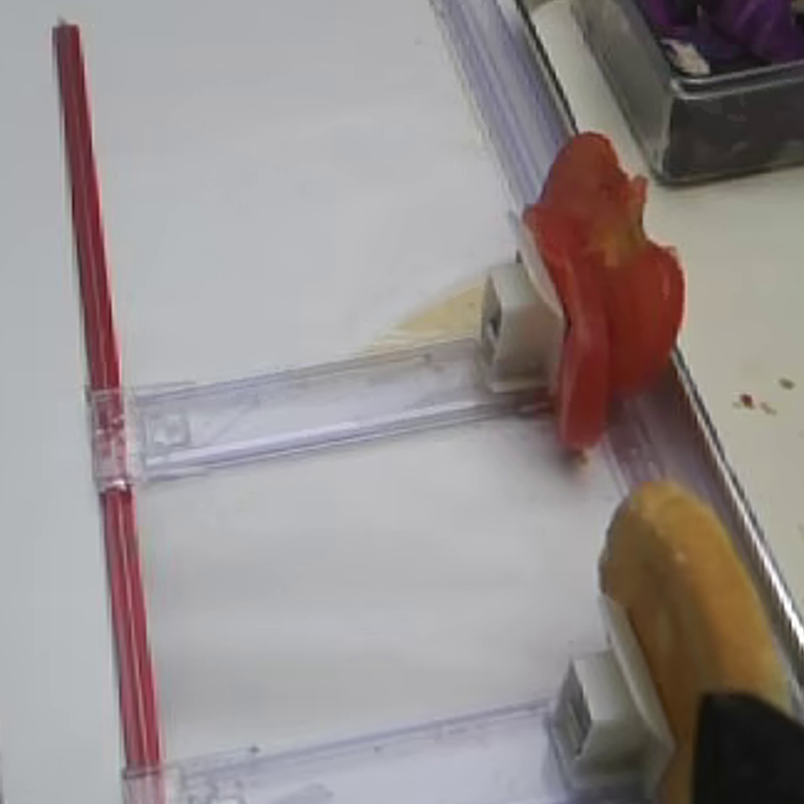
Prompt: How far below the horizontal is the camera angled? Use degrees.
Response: 53

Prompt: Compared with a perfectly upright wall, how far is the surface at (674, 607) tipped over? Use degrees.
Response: 1

